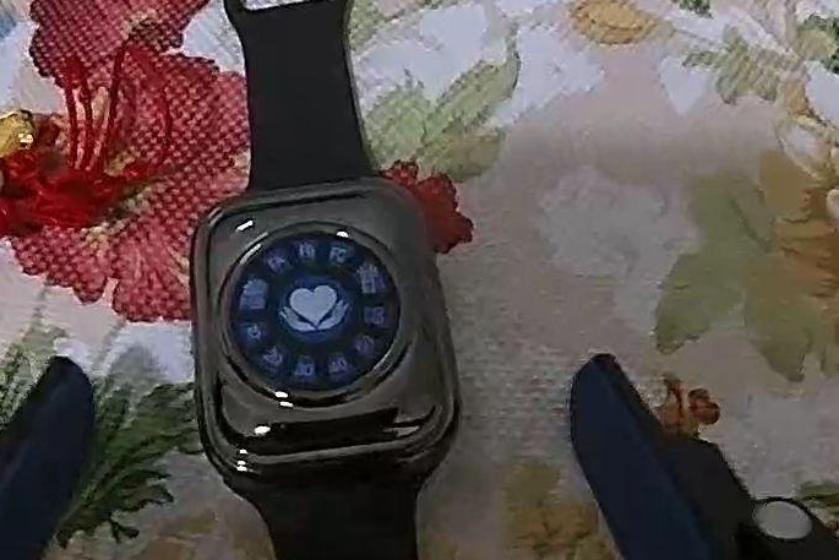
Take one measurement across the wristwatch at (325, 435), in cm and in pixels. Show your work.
Real size: about 3.7 cm
Opposite edges: (203, 440), (453, 430)
Size in the image = sqrt((453 - 203)^2 + (440 - 430)^2) = 250 px
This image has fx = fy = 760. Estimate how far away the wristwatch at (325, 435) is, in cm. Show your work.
Distance from the camera = focal length * real size / size in the image = 760 * 3.7 / 250 = 11.2 cm
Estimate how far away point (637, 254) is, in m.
0.132
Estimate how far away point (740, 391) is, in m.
0.117
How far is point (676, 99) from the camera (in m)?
0.150
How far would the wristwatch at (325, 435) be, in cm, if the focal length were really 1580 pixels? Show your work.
Distance from the camera = focal length * real size / size in the image = 1580 * 3.7 / 250 = 23.4 cm
